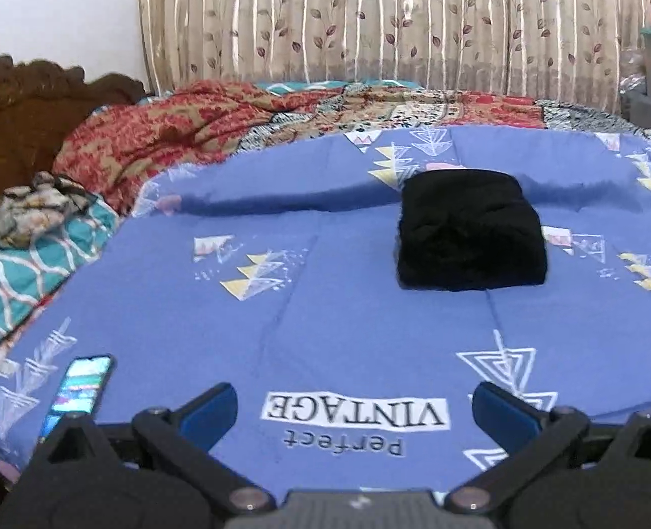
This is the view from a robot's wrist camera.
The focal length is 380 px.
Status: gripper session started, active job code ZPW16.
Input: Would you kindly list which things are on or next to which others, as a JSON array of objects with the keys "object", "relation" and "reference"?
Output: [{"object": "folded black cloth", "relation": "on", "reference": "blue patterned sheet"}, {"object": "phone", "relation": "on", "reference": "blue patterned sheet"}, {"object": "red patterned fabric", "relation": "next to", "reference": "carved headboard"}]
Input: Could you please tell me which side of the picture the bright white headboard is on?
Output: The headboard is on the left, but it is dark brown rather than bright white.
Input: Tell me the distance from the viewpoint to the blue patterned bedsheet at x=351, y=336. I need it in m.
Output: 0.400 meters
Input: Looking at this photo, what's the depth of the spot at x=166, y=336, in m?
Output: 0.432 meters
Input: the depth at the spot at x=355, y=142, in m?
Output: 0.750 meters
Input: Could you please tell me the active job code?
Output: The active job code is ZPW16.
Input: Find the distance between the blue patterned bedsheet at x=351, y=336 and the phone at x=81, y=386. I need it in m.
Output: 0.333 meters
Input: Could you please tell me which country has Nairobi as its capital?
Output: Kenya
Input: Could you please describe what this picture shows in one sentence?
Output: A folded black cloth and a phone with a lit screen lie on a blue patterned sheet spread over a bed, with other patterned fabrics, a carved headboard and curtains behind, and gripper jaws in the foreground.
